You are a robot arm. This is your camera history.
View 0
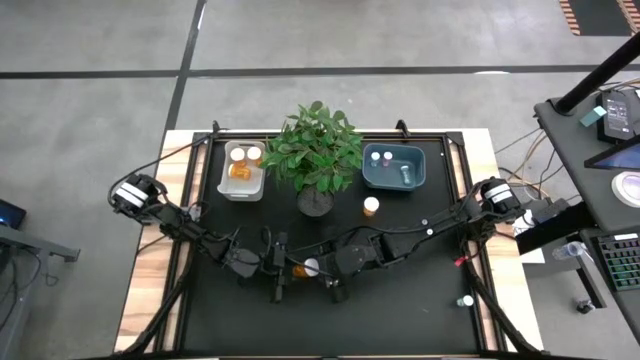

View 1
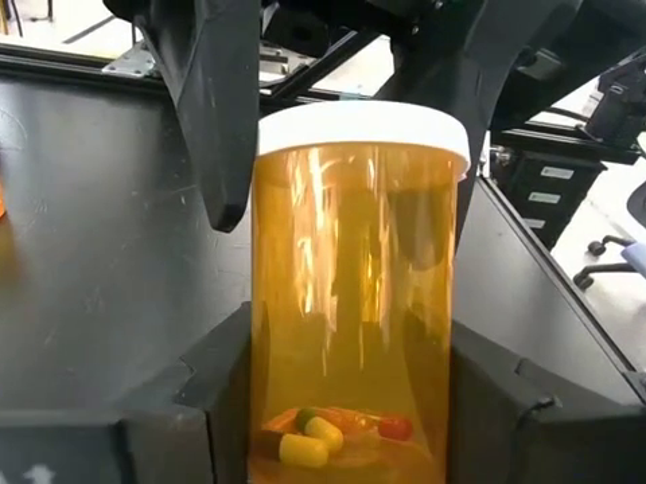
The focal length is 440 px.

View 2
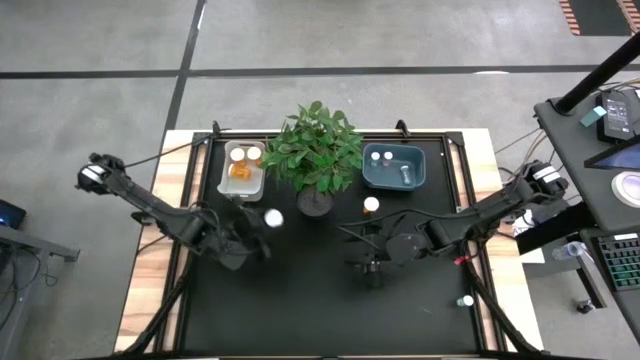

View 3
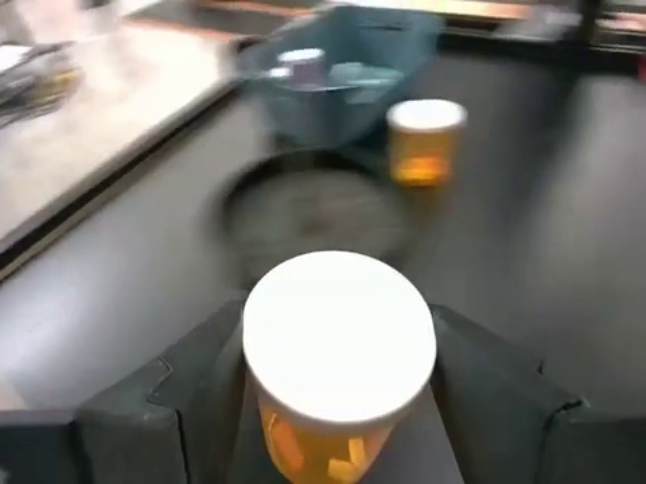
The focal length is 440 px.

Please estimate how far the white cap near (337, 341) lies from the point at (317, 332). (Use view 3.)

0.5 centimeters

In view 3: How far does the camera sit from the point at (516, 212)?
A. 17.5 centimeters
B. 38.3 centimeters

B

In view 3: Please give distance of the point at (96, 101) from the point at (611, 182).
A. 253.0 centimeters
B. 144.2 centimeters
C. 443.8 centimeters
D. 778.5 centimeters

A

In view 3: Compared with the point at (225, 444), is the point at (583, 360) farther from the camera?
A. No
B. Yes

B

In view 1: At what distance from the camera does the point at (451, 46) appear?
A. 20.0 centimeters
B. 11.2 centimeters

B

